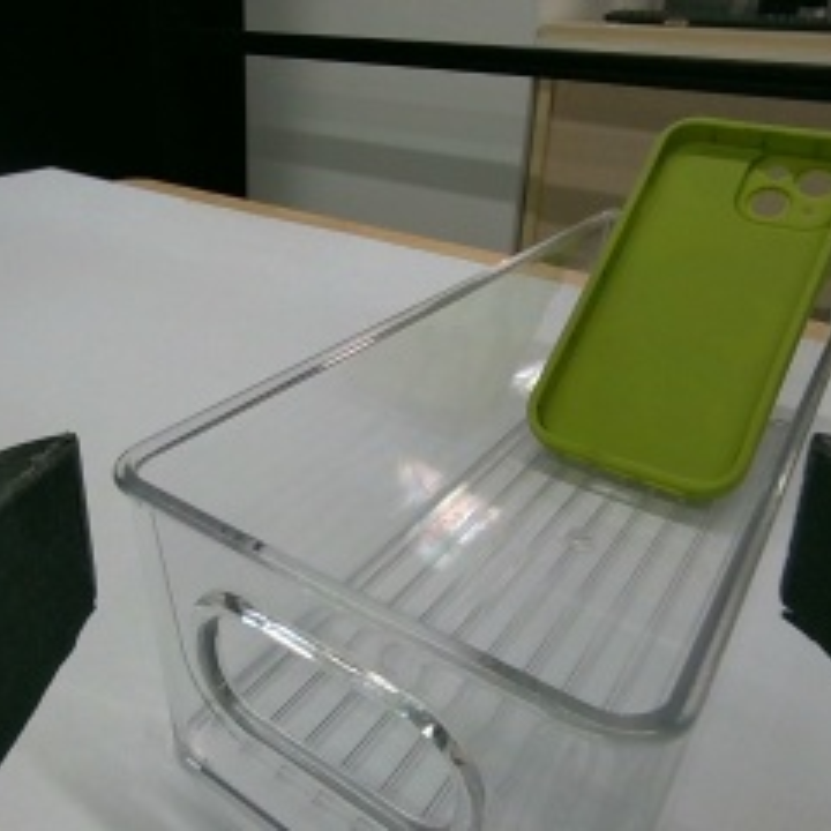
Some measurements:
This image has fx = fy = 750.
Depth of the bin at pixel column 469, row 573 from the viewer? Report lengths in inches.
8.5 in from the camera.
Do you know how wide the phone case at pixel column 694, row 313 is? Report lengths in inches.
Close to 3.0 in.
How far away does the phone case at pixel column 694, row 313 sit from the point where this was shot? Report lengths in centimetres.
Roughly 27.4 cm from the viewpoint.
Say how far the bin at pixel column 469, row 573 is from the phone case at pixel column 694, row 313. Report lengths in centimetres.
Roughly 13.5 cm in a straight line.
